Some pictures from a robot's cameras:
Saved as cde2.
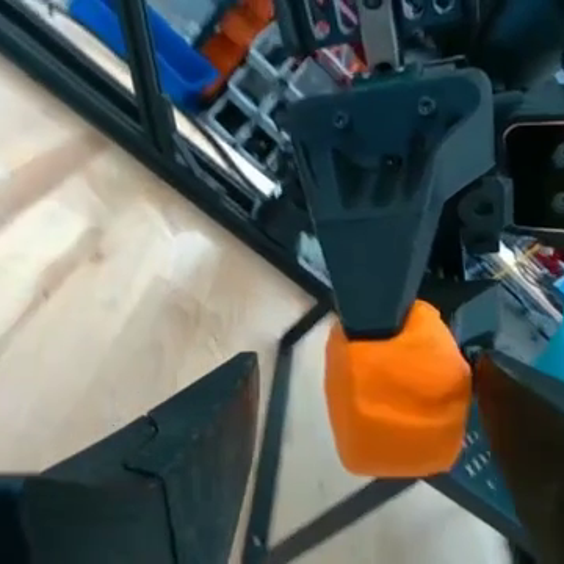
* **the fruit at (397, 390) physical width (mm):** 32
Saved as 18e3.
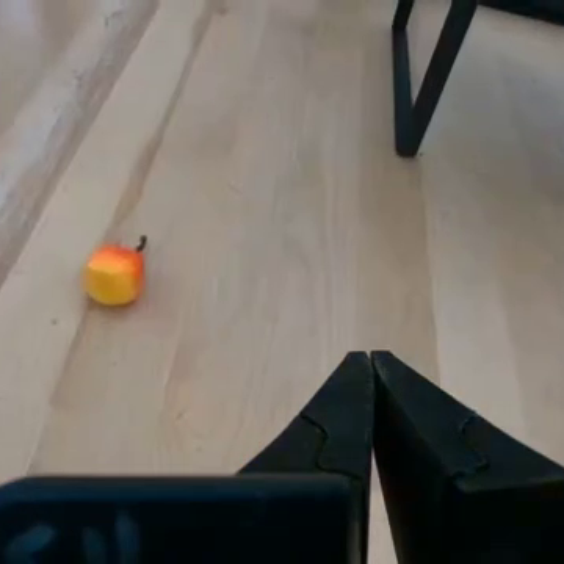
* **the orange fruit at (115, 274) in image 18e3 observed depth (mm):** 252
